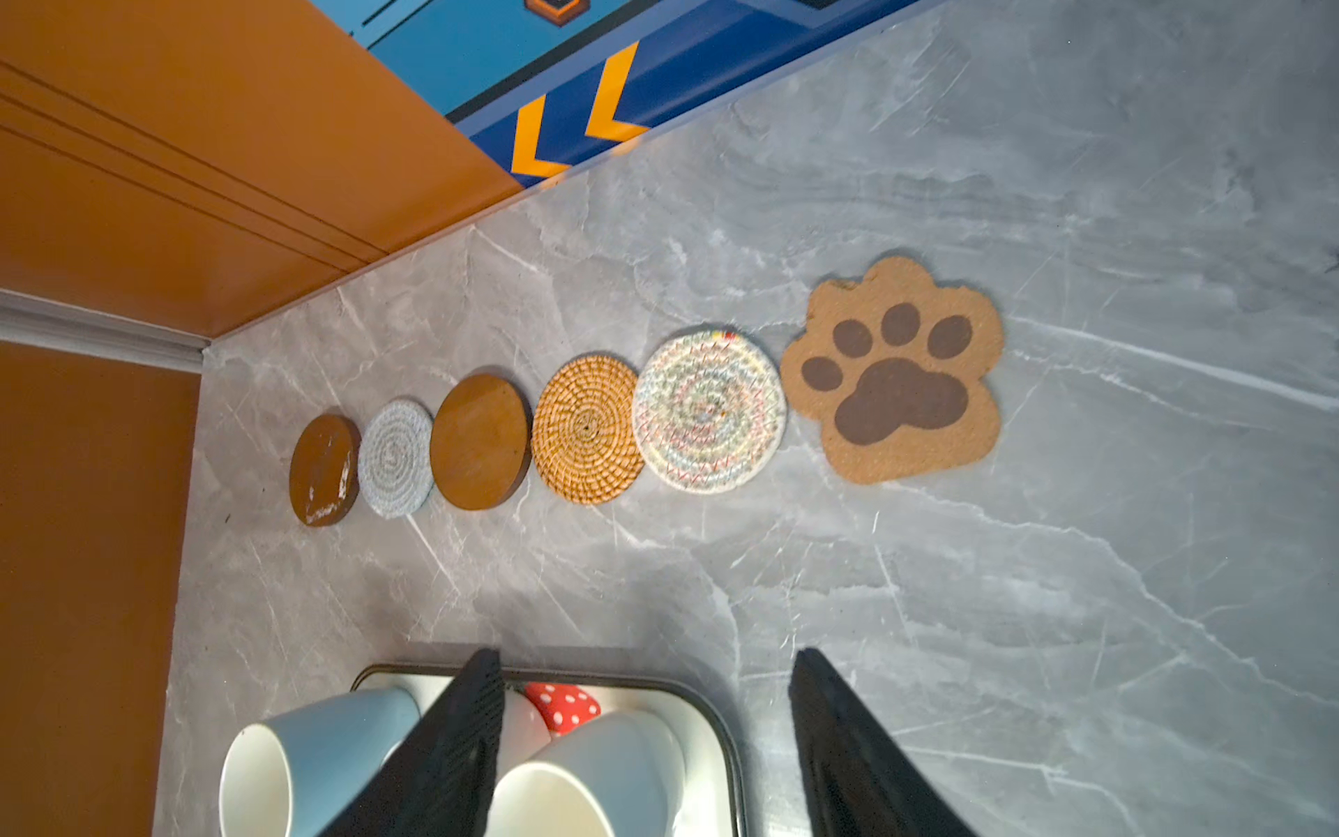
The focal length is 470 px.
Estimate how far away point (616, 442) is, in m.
0.35
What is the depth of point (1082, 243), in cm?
24.9
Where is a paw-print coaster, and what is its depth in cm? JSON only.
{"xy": [897, 371], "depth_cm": 27.2}
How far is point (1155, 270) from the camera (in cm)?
23.4
